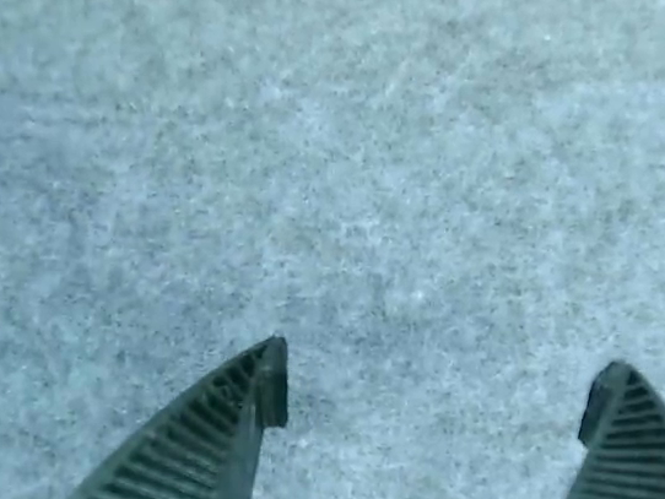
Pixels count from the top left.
range to the point at (104, 402) - 15.2 cm.
the point at (261, 303) camera distance - 15.3 cm.
direct distance the point at (16, 25)–the point at (104, 402) - 11.8 cm.
